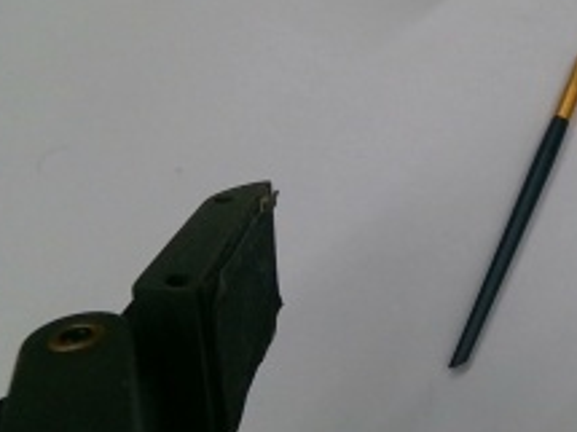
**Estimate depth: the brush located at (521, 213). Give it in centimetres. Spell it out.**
Twenty-one centimetres

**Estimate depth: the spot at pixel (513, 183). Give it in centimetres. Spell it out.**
Twenty-two centimetres

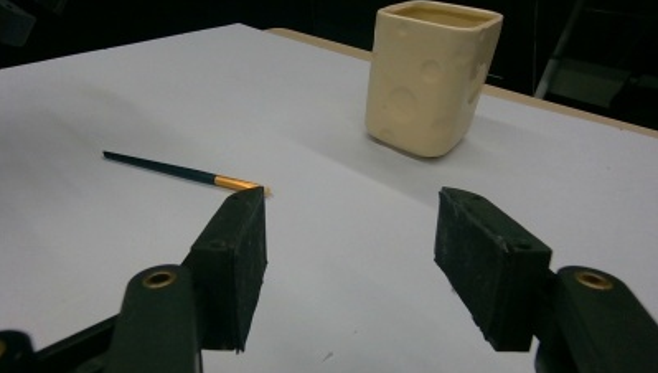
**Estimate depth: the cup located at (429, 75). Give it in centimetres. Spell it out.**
Twenty-seven centimetres

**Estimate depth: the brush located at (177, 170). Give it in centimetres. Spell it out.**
Twenty-eight centimetres

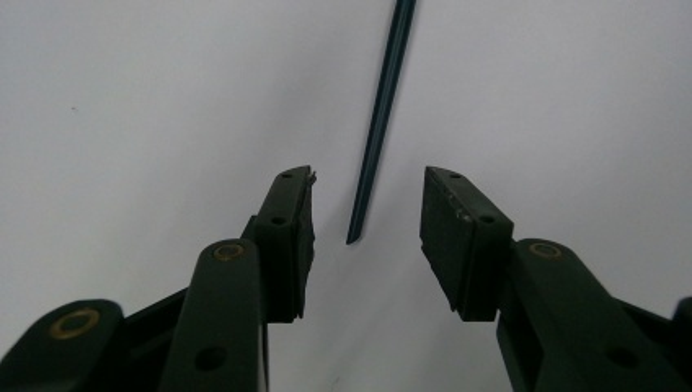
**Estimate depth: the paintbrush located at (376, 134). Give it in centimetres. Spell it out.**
Fifteen centimetres

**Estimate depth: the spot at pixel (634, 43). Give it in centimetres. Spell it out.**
Fourteen centimetres

